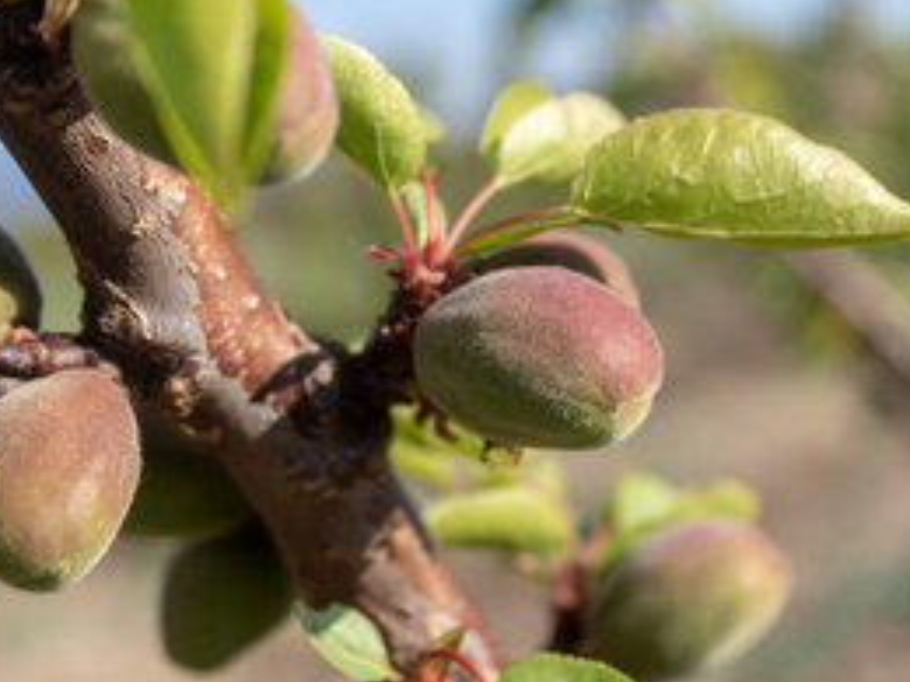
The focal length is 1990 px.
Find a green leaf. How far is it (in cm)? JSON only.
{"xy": [740, 183], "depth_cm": 21.0}
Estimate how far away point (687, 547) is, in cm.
28.0
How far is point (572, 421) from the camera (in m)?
0.211
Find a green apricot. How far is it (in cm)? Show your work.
Position in the image: (540, 358)
Endpoints: (414, 341), (659, 375)
Size in pixels = √((659 − 414)² + (375 − 341)²) = 247 px
True size ≈ 2.6 cm
Depth = focal length × true size / size in pixels = 1990 × 2.6 / 247 = 20.9 cm
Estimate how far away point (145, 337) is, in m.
0.217
